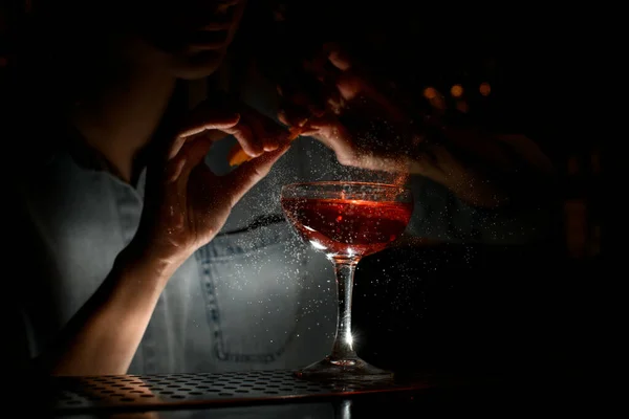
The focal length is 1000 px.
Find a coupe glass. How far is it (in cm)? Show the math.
Pixel: (344, 246)
Edges: (342, 376), (348, 183)
Apparent size = sqrt((348 - 342)^2 + (376 - 183)^2) = 193 px
Actual size ≈ 14.4 cm
Distance from the camera = focal length * actual size / apparent size = 1000 * 14.4 / 193 = 74.6 cm
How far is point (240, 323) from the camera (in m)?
0.96
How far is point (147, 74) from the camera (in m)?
0.93
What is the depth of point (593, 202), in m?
1.05
